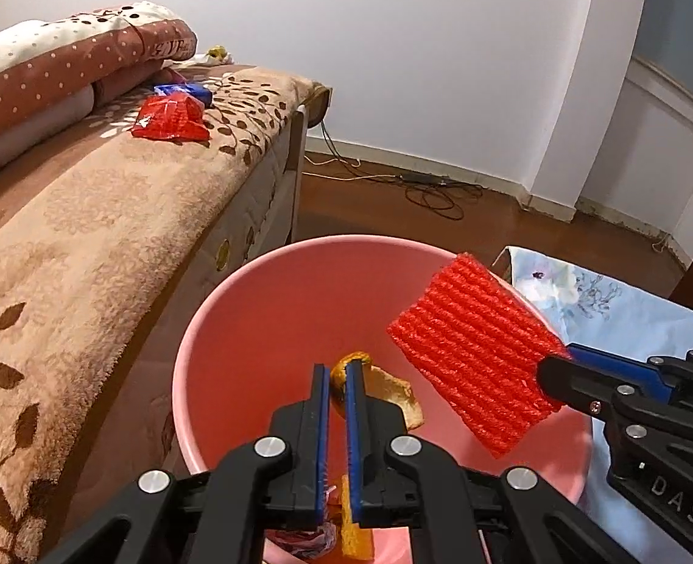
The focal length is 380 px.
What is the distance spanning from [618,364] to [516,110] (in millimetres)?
1677

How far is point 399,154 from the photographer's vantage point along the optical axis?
1628 millimetres

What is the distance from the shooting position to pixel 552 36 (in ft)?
3.879

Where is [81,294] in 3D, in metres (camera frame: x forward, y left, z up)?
(0.203, 0.175, -0.009)

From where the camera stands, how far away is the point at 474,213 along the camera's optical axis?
1.492 metres

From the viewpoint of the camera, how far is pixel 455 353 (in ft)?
0.536

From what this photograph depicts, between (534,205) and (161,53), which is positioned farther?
(534,205)

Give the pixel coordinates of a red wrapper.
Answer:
(171, 119)

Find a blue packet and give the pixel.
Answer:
[187,88]

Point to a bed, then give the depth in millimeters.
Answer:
(29, 271), 196 millimeters

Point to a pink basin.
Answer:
[225, 338]

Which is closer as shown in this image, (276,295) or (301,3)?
(276,295)

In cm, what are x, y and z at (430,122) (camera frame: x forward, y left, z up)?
(153.5, -37.6, 70.8)

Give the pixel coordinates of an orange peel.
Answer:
[390, 392]

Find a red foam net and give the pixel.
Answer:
(475, 351)

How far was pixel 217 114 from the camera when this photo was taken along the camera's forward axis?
471 mm

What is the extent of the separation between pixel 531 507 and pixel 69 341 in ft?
0.771

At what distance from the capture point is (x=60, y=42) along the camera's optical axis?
0.279 metres

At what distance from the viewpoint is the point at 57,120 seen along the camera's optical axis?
33.1 centimetres

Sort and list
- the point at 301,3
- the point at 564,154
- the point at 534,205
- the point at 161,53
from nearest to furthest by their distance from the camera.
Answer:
the point at 161,53, the point at 301,3, the point at 564,154, the point at 534,205

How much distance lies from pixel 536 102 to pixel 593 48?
0.397 meters

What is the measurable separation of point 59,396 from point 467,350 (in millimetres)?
215

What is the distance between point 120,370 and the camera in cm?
20.1
